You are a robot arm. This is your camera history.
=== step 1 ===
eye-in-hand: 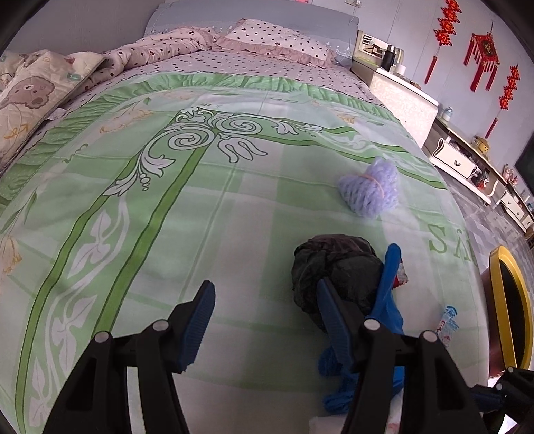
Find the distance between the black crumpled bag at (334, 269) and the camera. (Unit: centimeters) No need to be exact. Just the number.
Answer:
12
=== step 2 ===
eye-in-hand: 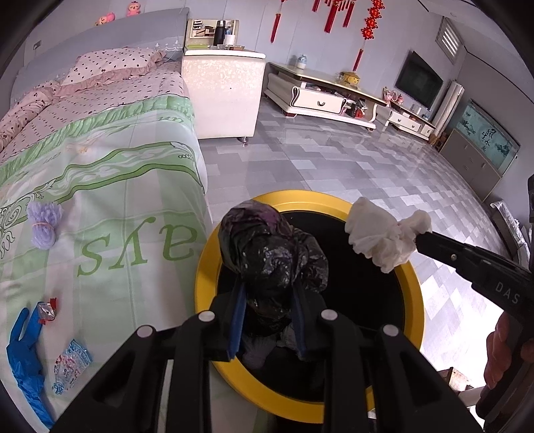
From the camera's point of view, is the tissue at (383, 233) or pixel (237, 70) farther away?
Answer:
pixel (237, 70)
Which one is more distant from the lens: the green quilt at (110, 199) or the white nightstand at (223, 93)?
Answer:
white nightstand
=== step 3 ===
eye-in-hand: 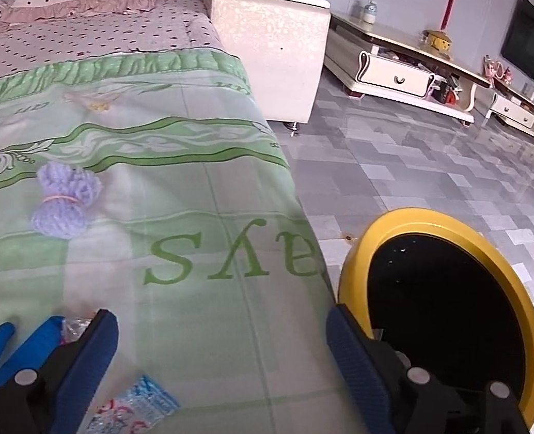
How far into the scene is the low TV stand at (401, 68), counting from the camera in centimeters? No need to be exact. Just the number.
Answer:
178
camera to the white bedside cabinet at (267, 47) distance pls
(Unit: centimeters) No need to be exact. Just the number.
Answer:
109
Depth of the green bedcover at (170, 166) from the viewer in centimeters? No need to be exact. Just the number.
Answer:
33
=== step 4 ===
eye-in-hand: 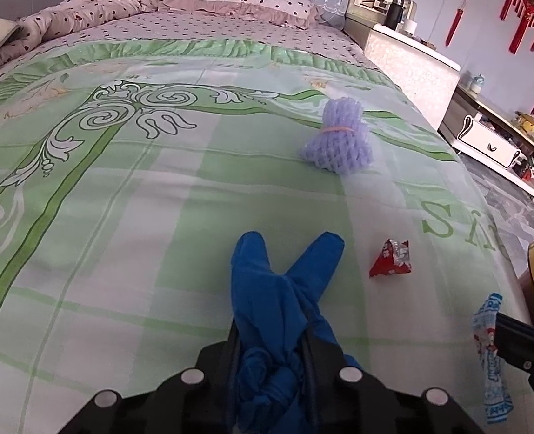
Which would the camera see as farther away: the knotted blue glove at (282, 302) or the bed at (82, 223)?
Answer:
bed
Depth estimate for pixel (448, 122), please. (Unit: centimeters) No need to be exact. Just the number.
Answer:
176
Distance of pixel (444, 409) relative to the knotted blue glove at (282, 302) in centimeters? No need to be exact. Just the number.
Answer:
7
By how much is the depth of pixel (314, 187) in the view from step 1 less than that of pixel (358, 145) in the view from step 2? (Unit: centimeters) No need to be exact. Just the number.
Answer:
147
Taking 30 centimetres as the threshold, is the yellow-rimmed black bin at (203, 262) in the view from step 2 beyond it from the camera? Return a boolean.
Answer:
False
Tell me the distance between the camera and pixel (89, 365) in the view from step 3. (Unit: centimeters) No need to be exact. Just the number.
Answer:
8
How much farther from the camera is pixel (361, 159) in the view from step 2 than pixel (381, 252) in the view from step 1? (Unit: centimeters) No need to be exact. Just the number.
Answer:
133
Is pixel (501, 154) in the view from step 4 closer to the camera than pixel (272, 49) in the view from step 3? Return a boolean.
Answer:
False
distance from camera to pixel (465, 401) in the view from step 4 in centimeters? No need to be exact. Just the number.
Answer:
12
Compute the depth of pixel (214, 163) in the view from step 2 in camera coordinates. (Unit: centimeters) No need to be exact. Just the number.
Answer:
108
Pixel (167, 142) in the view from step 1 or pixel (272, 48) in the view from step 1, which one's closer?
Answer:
pixel (167, 142) in the view from step 1
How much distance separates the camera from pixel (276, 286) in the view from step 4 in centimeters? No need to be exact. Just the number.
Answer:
11
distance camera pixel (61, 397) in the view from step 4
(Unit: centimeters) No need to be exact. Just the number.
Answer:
9
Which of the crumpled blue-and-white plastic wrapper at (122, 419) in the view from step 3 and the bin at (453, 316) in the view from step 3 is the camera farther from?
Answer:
bin
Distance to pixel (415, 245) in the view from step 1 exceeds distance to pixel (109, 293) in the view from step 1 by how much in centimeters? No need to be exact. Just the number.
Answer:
8
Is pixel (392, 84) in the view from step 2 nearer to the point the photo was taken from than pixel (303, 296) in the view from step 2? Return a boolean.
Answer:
False
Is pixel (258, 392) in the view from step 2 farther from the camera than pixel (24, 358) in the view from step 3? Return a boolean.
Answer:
False
